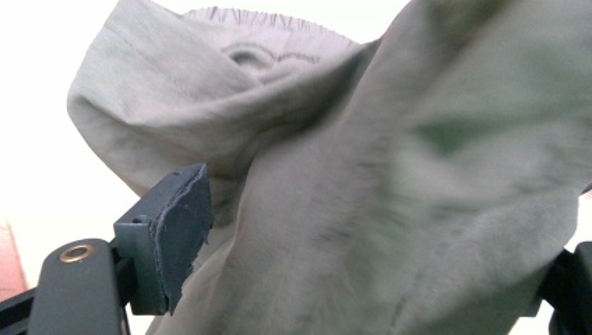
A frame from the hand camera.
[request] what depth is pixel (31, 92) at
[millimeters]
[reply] 182 mm
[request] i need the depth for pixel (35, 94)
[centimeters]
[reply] 18.2 cm
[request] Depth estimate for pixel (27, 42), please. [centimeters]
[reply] 19.5 cm
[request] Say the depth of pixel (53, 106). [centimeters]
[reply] 18.1 cm
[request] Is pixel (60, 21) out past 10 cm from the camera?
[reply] yes
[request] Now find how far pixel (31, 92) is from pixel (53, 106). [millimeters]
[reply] 17 mm
